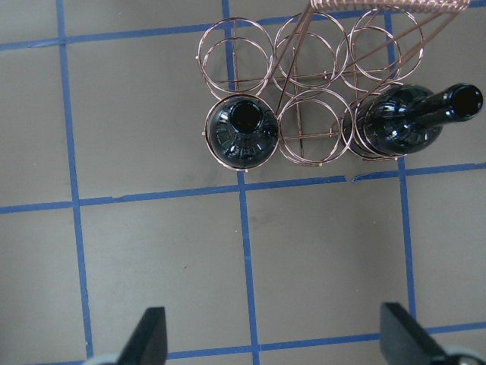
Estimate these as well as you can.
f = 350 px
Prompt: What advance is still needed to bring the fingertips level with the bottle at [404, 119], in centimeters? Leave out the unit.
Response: 18.9

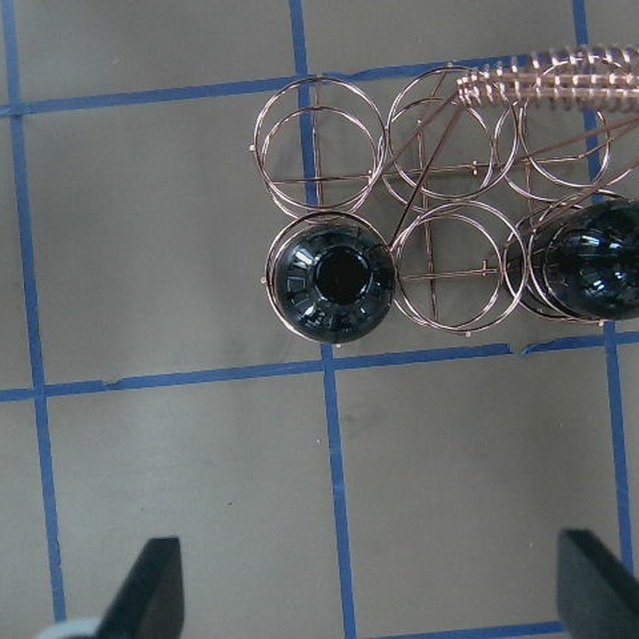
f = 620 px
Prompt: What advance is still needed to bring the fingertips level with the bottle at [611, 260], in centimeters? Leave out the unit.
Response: 19.0

